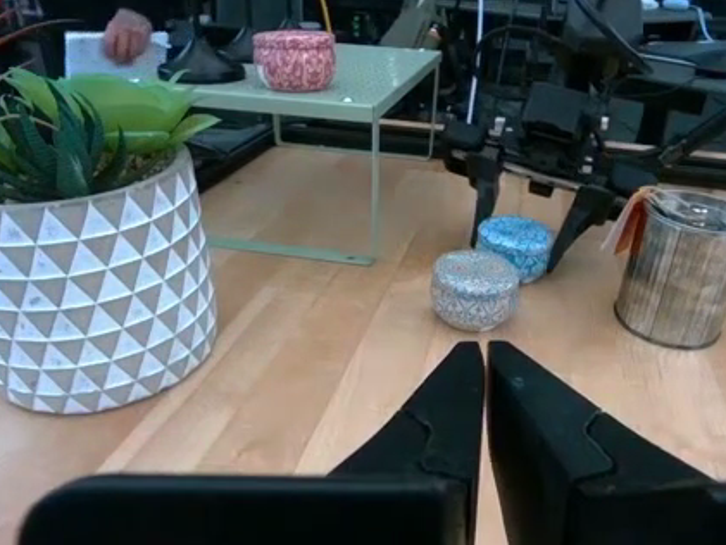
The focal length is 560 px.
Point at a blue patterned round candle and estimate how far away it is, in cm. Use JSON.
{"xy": [516, 237], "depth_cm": 44.3}
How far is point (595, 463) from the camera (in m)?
0.061
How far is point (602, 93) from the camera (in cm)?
44.7
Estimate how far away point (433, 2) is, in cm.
301.5
